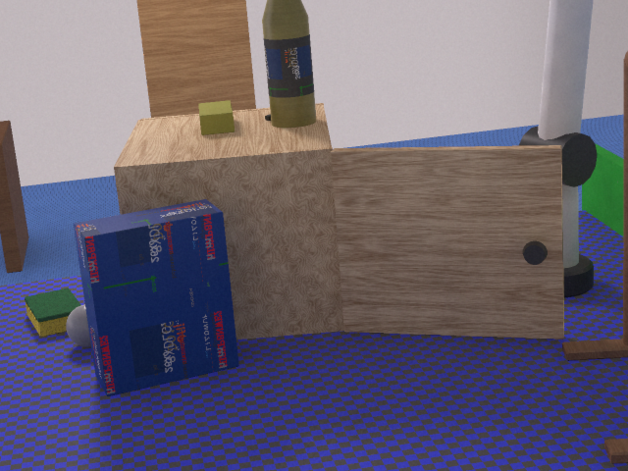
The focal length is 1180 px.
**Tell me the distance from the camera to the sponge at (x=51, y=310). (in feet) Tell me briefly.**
The depth is 5.1 ft.

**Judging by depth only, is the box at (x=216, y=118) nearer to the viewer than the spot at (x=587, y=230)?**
Yep

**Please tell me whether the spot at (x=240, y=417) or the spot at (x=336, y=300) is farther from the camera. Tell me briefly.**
The spot at (x=336, y=300) is farther.

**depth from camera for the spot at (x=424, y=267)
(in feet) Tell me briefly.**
Around 4.6 ft.

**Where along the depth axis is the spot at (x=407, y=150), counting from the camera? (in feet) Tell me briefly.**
4.5 ft or so.

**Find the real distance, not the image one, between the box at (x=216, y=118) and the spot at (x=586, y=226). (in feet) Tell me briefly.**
My estimate is 2.0 ft.

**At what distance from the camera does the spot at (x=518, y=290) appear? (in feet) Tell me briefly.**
I'd estimate 4.6 ft.

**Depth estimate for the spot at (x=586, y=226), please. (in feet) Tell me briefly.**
Depth: 5.9 ft.

